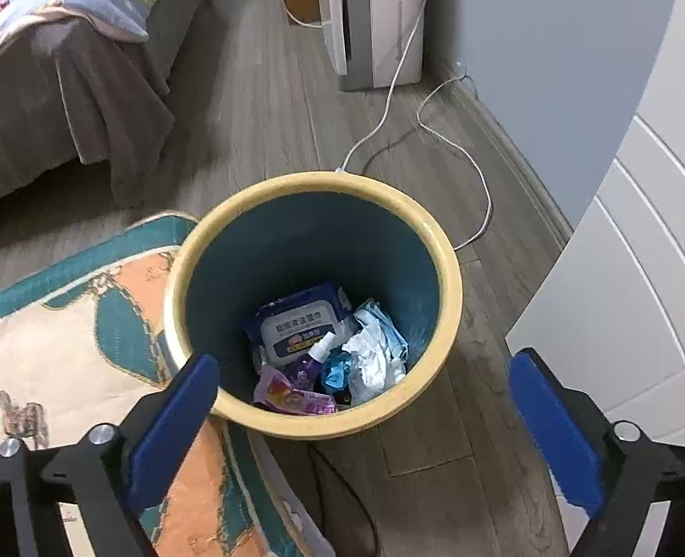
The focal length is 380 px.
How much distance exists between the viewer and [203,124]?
0.918 m

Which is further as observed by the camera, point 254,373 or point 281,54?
point 281,54

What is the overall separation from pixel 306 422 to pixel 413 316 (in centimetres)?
21.3

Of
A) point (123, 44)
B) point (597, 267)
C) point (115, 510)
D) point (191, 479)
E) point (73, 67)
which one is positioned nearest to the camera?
point (115, 510)

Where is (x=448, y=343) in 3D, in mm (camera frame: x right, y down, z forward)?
(78, 49, 270)

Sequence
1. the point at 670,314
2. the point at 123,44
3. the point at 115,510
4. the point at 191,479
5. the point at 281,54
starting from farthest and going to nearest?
the point at 281,54 > the point at 123,44 > the point at 191,479 > the point at 670,314 > the point at 115,510

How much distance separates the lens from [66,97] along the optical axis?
0.530 m

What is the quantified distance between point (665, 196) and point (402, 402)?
0.780 feet

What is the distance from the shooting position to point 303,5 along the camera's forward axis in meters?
1.217

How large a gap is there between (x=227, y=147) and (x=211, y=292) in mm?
602

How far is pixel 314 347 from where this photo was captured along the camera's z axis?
44.3 centimetres

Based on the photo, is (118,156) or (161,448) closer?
(161,448)

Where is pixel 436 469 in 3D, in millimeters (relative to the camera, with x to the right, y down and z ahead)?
(123, 260, 449)

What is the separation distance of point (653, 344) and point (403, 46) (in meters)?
0.906

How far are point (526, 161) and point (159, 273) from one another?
644 millimetres

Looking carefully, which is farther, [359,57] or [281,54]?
[281,54]

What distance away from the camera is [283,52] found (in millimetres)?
1134

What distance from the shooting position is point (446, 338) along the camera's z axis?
0.893ft

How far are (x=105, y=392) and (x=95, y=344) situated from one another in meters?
0.058

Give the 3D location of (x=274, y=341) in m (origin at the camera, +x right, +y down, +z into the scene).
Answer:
(-0.083, 0.078, 0.451)

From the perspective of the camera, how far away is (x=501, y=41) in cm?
57.5

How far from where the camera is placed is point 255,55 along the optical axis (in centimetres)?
114.3

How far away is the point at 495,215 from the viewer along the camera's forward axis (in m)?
0.663
